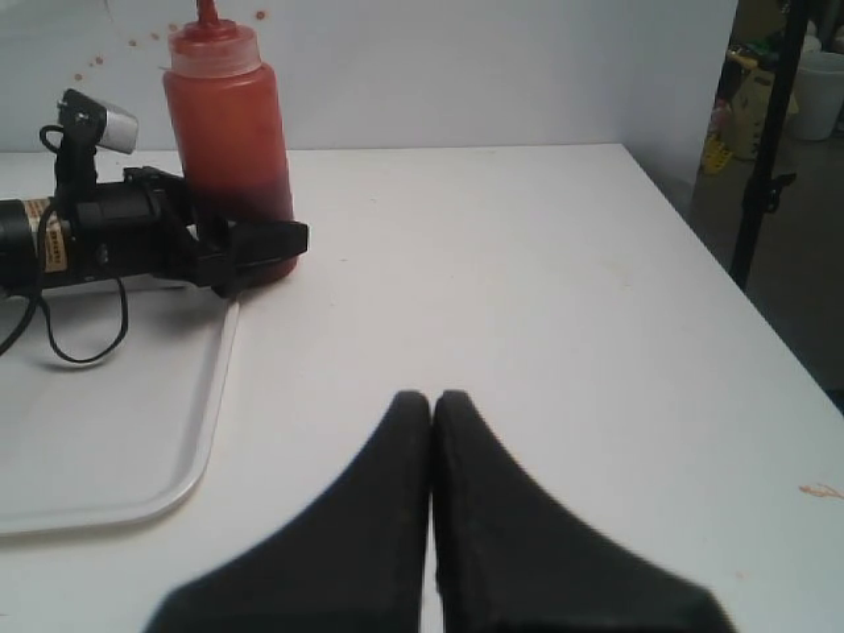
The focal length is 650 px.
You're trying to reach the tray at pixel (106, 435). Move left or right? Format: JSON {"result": "left"}
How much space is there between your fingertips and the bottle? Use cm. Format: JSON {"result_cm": 36.1}
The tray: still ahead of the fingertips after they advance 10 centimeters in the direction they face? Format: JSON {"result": true}
